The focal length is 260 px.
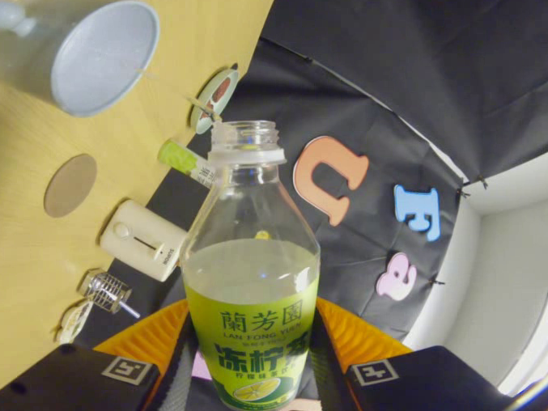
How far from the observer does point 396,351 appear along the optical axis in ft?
0.263

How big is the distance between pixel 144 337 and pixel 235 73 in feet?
2.018

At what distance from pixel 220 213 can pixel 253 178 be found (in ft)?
0.069

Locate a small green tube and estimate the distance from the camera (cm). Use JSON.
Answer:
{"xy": [186, 161], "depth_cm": 51.2}

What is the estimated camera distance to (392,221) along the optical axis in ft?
3.521

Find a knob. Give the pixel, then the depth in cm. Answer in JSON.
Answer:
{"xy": [123, 230], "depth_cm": 41.6}

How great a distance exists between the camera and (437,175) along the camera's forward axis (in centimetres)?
121.3

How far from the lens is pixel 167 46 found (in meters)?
0.230

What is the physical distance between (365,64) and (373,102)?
223mm

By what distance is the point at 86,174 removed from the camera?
24.5cm

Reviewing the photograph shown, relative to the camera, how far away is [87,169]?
243 millimetres

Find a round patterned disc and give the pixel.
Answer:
(215, 99)

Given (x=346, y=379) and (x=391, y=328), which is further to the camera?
(x=391, y=328)

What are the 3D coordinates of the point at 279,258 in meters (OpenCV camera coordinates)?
(0.002, 0.023, 0.098)

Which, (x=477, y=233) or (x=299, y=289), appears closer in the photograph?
(x=299, y=289)

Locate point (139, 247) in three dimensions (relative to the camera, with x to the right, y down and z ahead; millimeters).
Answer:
(-246, 91, 431)

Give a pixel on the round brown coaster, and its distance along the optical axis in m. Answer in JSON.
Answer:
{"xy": [70, 184], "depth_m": 0.219}

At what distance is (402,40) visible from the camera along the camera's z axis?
28.03 inches

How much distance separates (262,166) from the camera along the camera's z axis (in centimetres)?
10.4

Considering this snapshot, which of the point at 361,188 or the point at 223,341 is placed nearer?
the point at 223,341

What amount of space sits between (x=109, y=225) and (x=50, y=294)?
195 mm
